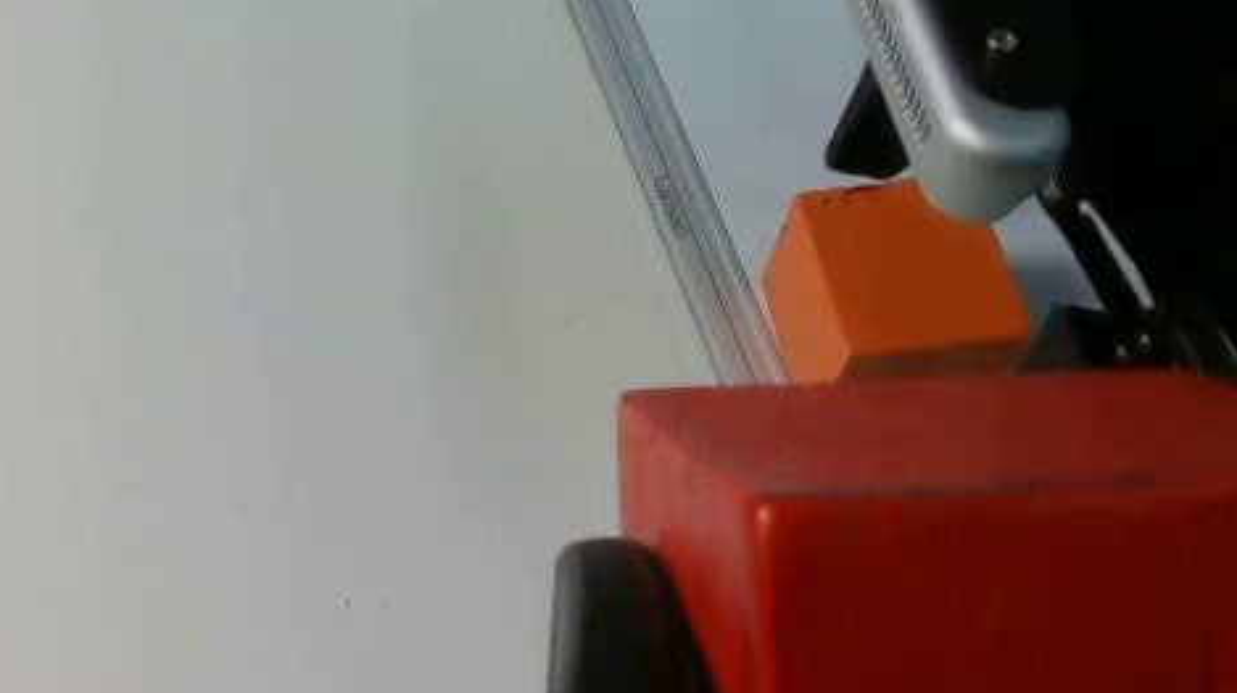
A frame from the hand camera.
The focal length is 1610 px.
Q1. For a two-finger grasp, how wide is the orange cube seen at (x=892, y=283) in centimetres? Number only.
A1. 6.9

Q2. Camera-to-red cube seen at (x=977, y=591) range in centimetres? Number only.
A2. 9.3

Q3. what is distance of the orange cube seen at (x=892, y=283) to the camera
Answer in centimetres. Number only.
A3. 42.0

